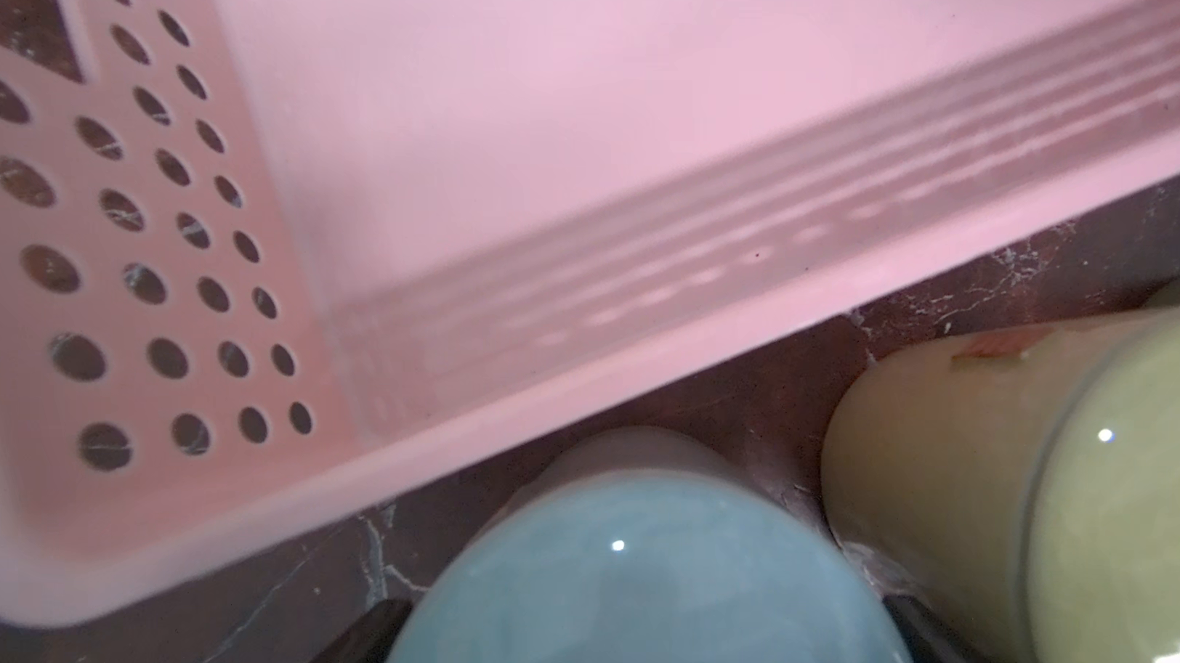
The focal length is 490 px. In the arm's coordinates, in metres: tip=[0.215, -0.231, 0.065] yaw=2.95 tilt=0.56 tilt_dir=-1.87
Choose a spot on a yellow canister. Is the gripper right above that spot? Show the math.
Yellow canister: at (1155, 513)
Spot straight below the gripper: (633, 533)
Error right in the image ≈ 0.066 m
Error up in the image ≈ 0.025 m
Image right, in the arm's axes = (cos(yaw), sin(yaw)) = (cos(2.95), sin(2.95)) = (-0.982, 0.190)
Image up, in the arm's axes = (-sin(yaw), cos(yaw)) = (-0.190, -0.982)
Move = error right × image right + error up × image up = 0.066 × (-0.982, 0.190) + 0.025 × (-0.190, -0.982) = (-0.070, -0.012) m
New position = tip + move = (0.215, -0.231) + (-0.070, -0.012) = (0.145, -0.243) m
Distance to move = √((-0.070)² + (-0.012)²) = 0.071 m
Lined up (within 0.02 m)? 0.071 ≥ 0.02, so no
